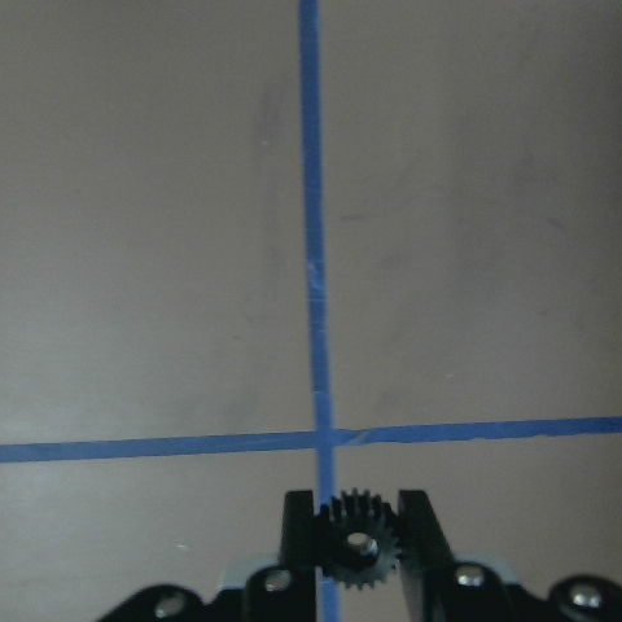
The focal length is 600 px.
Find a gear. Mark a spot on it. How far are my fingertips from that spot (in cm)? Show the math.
Where the fingertips would meet: pixel (355, 528), depth: about 16.0 cm
Gear: pixel (355, 524), depth: about 13.7 cm
Forward = object depth - fingertip depth = 13.7 - 16.0 = -2.3 cm
Right of the fingertips: about -0.2 cm
Down from the fingertips: about -0.9 cm
Straight-line distance = sqrt(forward^2 + right^2 + down^2) = sqrt((-2.3)^2 + (-0.2)^2 + (-0.9)^2) = 2.5 cm
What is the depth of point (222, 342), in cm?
32.0
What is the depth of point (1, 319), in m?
0.310
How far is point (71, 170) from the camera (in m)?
0.302
